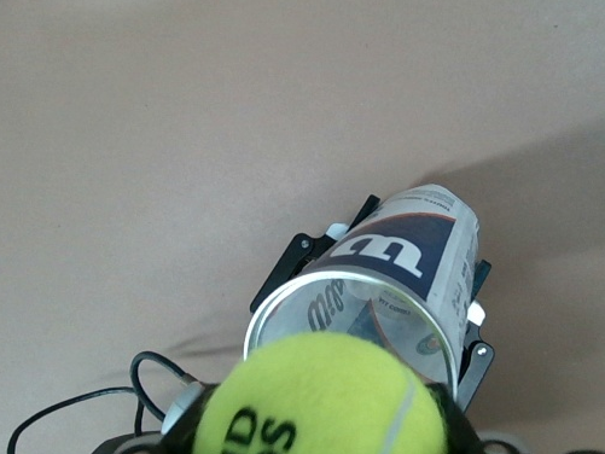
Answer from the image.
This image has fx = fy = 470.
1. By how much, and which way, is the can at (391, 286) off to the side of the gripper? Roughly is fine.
Roughly 2 centimetres right.
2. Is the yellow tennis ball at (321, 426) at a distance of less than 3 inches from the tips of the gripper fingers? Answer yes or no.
Yes.
